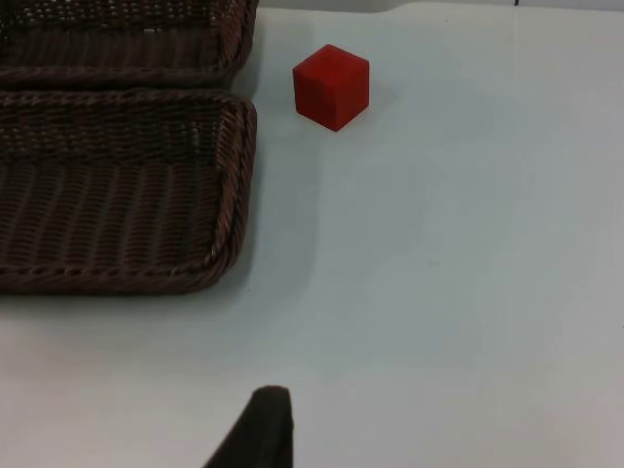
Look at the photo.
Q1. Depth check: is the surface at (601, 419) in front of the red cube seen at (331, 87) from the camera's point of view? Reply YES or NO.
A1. YES

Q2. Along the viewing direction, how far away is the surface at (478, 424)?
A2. 15.9 in

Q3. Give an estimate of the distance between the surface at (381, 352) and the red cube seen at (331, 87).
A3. 9.5 in

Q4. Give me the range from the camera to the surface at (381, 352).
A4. 17.4 in

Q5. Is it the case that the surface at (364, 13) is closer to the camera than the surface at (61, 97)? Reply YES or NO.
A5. NO

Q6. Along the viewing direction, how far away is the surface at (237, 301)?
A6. 18.7 in

